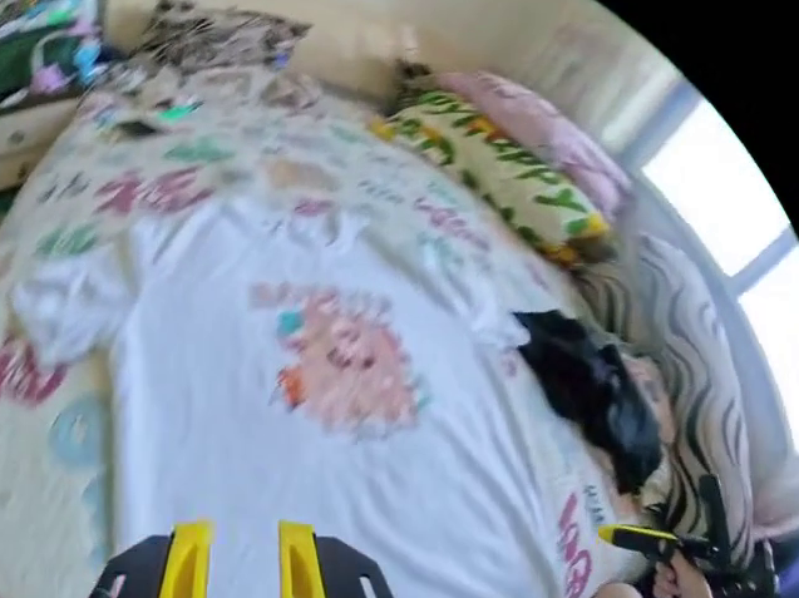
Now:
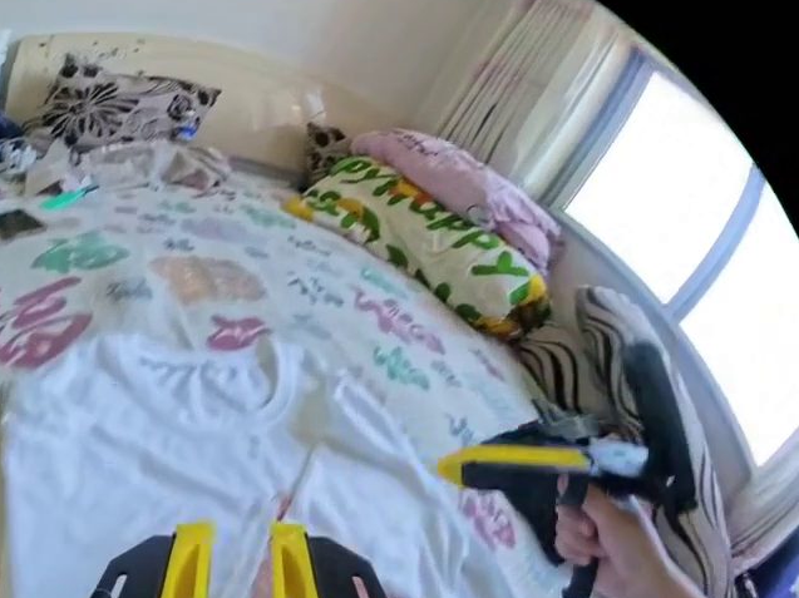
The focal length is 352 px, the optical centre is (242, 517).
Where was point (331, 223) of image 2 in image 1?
[410, 145]
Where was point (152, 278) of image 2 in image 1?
[255, 171]
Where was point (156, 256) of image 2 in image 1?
[258, 157]
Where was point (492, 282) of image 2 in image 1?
[550, 211]
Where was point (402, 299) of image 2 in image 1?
[462, 210]
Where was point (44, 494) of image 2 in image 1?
[189, 265]
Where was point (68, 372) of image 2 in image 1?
[203, 213]
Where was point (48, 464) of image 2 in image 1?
[192, 253]
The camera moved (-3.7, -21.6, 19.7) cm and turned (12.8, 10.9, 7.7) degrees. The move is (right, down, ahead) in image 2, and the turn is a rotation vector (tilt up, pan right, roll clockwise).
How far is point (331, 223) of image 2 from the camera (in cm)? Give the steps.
Same point in image 1: (410, 145)
Lens distortion: too large to triangulate
Estimated depth ~ 88.5 cm
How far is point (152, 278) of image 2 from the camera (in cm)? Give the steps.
Same point in image 1: (255, 171)
Lens distortion: too large to triangulate
Estimated depth ~ 46.6 cm
